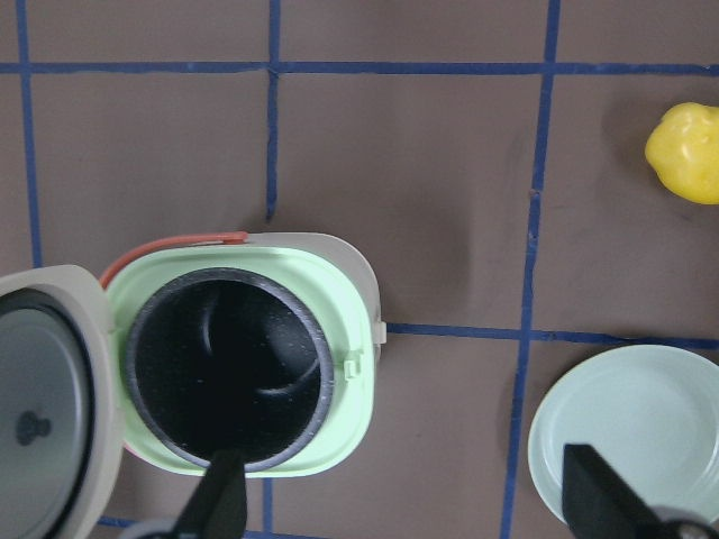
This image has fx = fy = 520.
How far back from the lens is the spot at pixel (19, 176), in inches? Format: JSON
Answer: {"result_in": 20.2}
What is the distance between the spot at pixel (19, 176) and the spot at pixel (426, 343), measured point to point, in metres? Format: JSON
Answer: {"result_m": 0.434}
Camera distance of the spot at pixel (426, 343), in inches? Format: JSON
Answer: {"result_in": 19.7}
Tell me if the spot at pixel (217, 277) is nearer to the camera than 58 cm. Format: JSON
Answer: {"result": true}
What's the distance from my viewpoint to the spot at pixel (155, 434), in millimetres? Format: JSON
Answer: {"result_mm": 348}
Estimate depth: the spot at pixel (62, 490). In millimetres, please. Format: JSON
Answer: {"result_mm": 313}
